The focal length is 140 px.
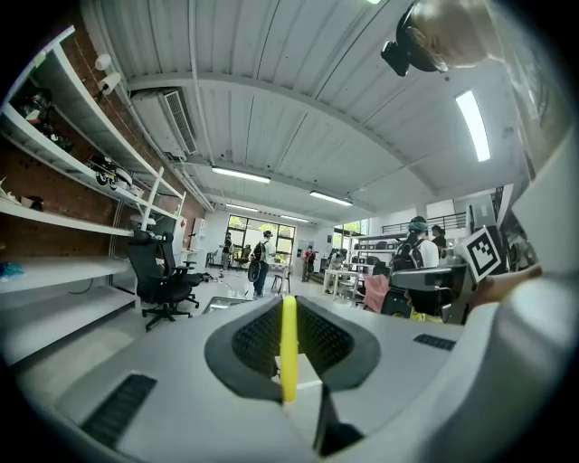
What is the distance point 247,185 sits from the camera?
3866 millimetres

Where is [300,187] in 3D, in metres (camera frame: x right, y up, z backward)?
(0.325, 1.029, -3.243)

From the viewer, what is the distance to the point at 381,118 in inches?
49.74

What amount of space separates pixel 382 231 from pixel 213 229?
7.296 meters

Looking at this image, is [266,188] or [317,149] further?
[266,188]

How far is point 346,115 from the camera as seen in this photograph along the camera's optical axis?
1.384 metres

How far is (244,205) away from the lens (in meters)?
5.147

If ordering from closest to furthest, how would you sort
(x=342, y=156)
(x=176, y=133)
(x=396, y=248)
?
(x=176, y=133) < (x=342, y=156) < (x=396, y=248)

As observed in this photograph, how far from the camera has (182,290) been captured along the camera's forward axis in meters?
1.314

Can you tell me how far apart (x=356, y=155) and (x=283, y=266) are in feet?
9.533

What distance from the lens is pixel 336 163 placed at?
2425 mm

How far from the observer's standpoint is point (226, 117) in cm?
159.7

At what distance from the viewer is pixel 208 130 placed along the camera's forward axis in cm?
185.1

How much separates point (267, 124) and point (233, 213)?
14.188 feet

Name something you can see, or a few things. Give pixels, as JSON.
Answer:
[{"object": "brush", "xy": [287, 348]}]

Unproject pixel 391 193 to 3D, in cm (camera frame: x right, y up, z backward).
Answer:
(265.2, 93.6, -293.9)

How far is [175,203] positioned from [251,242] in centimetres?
312.4

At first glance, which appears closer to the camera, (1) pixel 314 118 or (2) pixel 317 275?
(1) pixel 314 118
